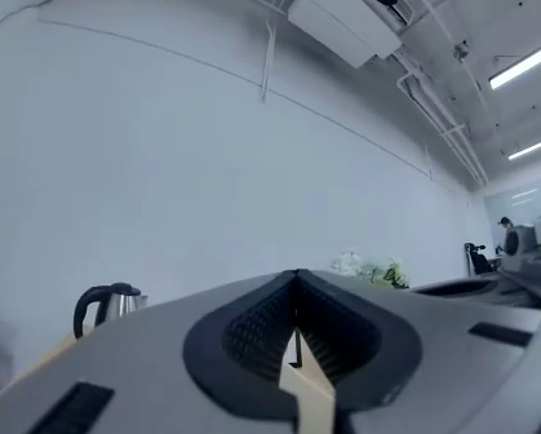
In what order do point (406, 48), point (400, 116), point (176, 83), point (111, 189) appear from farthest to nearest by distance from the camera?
point (400, 116) → point (406, 48) → point (176, 83) → point (111, 189)

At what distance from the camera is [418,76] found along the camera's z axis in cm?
124.3

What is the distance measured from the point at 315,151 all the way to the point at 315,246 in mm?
563

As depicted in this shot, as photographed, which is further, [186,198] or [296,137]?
[296,137]

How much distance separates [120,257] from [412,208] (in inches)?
84.55

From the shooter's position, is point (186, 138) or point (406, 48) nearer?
point (186, 138)

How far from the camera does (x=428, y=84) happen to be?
1.298 metres

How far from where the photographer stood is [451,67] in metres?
1.516

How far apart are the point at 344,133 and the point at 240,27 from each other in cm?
109.9

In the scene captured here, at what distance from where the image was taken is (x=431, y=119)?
1686 millimetres

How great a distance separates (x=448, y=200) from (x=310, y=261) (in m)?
2.769

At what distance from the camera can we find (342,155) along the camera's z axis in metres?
1.237

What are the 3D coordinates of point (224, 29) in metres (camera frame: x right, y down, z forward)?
(-0.345, -1.208, 0.906)

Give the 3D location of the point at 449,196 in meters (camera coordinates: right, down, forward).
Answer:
(2.769, -0.179, 2.327)

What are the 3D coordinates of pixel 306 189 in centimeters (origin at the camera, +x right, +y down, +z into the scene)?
(19.8, -14.9, 104.7)

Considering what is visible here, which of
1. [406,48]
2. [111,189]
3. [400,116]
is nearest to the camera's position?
[111,189]

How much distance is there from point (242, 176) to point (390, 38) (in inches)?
63.72

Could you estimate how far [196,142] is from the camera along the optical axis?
801mm

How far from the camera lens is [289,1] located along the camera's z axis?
0.988m

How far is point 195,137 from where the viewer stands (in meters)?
0.801

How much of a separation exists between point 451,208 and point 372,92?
217.3cm

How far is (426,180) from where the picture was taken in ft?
6.329
